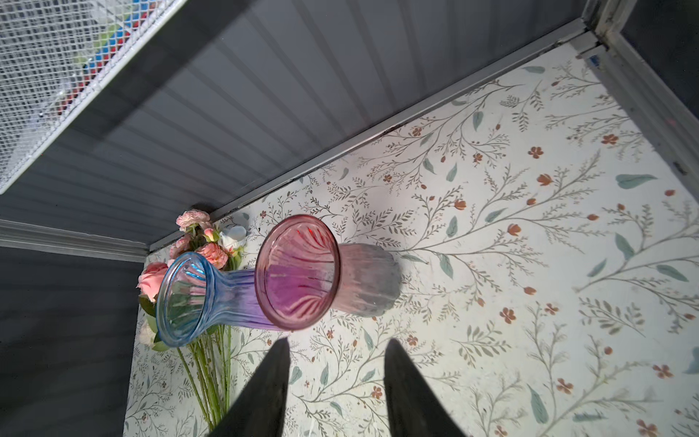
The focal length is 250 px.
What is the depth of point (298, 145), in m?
0.53
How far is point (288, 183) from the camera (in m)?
0.57
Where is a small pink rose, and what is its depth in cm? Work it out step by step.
Position in the image: (214, 254)
Endpoints: (203, 246), (225, 263)
Apparent span = √((225 − 203)² + (263 − 246)²) = 28 px
Physical span ≈ 5.7 cm
Distance = focal length × physical span / apparent span = 250 × 5.7 / 28 = 50.9 cm
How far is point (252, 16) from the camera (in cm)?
30.2
